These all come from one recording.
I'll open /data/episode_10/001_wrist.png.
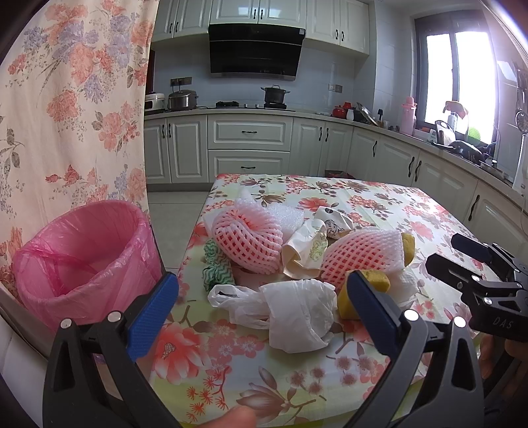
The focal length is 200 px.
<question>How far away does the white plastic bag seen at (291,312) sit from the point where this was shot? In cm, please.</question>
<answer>approx. 17.2 centimetres</answer>
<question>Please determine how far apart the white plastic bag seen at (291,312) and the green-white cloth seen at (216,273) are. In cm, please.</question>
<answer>approx. 10.7 centimetres</answer>
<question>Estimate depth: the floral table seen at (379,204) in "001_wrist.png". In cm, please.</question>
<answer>approx. 50.3 centimetres</answer>
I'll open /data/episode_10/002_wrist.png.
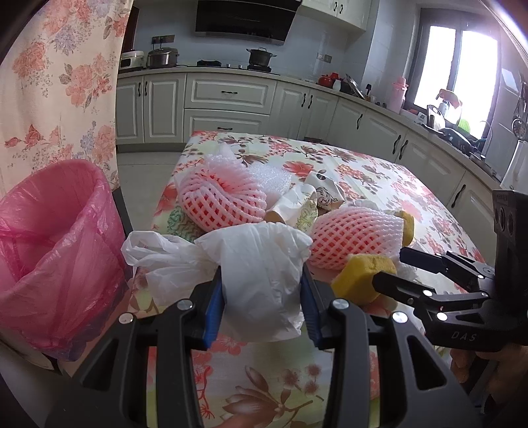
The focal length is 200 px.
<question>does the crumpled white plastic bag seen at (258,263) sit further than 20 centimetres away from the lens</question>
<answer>no</answer>
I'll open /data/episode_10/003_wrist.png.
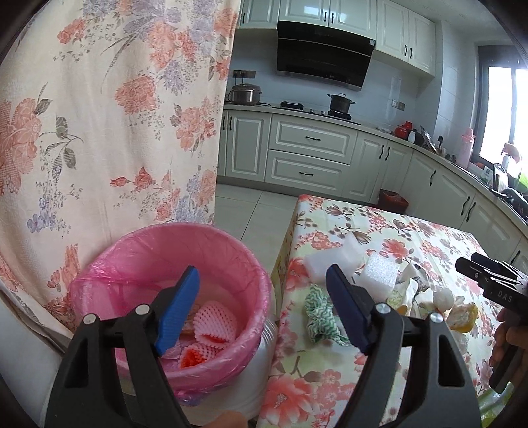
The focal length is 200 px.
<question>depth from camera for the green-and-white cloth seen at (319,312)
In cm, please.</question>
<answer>approx. 24.3 centimetres</answer>
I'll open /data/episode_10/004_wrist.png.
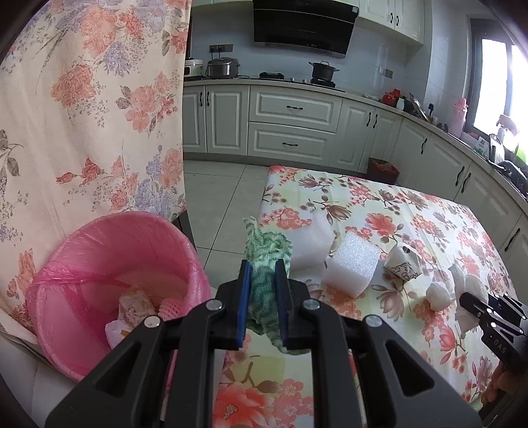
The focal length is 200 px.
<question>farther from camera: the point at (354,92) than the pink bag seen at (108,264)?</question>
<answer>yes</answer>
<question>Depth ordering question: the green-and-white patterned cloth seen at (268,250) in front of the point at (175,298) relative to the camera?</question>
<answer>yes</answer>
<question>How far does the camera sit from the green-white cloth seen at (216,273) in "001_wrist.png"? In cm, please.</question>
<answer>approx. 23.8 centimetres</answer>
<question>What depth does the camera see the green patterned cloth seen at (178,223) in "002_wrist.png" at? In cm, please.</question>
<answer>approx. 22.8 centimetres</answer>
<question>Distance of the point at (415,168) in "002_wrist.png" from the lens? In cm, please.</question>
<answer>approx. 84.2 centimetres</answer>
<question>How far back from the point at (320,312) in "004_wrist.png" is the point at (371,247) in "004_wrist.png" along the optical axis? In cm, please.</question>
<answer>approx. 19.0 centimetres</answer>
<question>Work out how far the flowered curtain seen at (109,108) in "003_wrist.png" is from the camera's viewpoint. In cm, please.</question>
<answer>approx. 20.6 centimetres</answer>
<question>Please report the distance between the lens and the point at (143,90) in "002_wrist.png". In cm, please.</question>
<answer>approx. 123.3 centimetres</answer>
